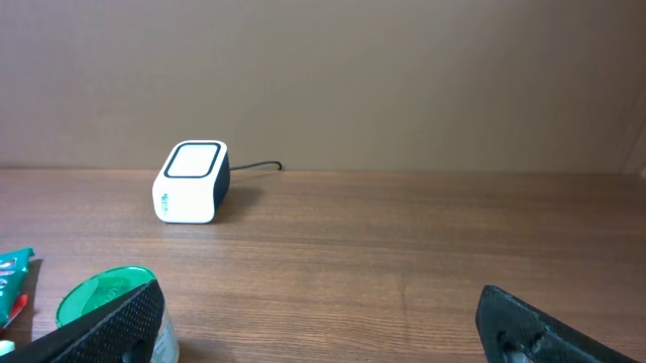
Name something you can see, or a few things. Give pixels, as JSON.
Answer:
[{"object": "green-lidded jar", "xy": [101, 296]}]

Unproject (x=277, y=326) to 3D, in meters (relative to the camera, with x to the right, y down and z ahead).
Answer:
(-0.041, 0.140, 0.312)

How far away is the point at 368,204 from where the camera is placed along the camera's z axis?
0.522m

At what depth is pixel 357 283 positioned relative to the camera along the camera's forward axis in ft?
1.190

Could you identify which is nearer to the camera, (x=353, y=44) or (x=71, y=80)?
(x=353, y=44)

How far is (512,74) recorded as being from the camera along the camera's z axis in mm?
540

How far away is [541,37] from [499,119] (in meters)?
0.138

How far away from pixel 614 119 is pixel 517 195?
0.225 m

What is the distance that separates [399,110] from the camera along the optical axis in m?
0.581

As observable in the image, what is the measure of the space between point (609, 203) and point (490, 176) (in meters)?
0.174

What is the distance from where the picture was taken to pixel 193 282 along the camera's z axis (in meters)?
0.368

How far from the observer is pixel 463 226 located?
460 mm

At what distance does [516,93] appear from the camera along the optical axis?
553 mm

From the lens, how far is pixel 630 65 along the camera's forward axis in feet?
1.710

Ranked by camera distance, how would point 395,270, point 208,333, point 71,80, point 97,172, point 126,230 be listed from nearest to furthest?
point 208,333 → point 395,270 → point 126,230 → point 71,80 → point 97,172

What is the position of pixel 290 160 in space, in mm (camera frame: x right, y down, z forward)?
(-58, -38, 642)

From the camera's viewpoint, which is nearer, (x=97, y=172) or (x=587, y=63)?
(x=587, y=63)

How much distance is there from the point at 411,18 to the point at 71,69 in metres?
0.603
